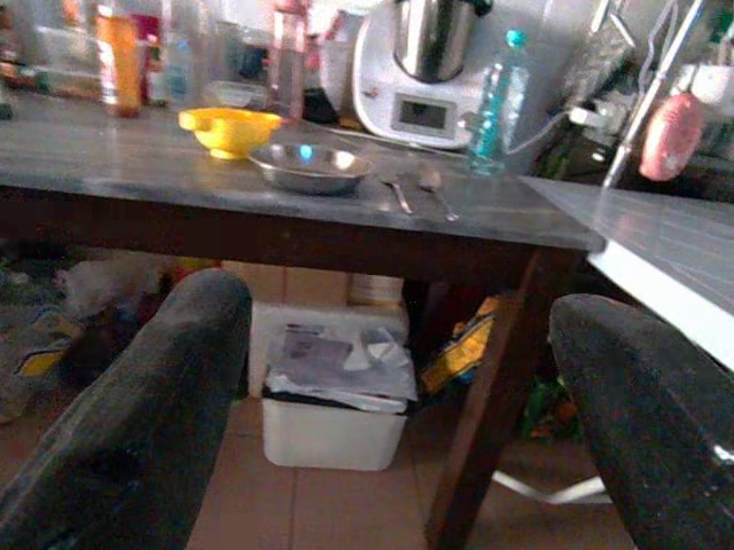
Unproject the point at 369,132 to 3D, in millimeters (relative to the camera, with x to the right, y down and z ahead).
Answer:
(-4, -285, 916)

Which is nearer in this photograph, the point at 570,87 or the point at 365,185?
the point at 365,185

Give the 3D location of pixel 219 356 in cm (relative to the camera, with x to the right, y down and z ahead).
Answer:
(-2.6, 1.4, 7.9)

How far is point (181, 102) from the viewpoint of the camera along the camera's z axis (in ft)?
2.959

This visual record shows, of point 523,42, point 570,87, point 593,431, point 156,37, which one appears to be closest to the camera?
point 593,431

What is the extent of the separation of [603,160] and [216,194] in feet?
2.538

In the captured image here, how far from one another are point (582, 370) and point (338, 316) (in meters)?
0.998

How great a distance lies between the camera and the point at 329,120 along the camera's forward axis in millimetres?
1030

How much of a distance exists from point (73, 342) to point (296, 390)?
554 millimetres

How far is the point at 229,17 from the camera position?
1.032 metres

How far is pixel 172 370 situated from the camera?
66 mm

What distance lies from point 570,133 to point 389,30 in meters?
0.468

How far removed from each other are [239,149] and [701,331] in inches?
22.40

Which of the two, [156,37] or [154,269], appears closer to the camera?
[156,37]

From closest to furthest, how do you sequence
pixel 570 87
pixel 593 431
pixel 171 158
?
1. pixel 593 431
2. pixel 171 158
3. pixel 570 87

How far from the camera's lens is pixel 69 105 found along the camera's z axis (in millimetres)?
794

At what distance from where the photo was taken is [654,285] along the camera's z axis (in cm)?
50.5

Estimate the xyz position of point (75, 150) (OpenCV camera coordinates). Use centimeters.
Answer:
(-36.3, -15.5, 56.6)

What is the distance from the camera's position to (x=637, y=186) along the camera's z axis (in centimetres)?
90.8

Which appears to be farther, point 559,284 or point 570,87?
point 570,87

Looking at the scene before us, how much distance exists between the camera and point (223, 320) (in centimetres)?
8.2

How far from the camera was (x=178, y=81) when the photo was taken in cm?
88.9

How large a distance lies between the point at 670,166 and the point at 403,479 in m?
0.838
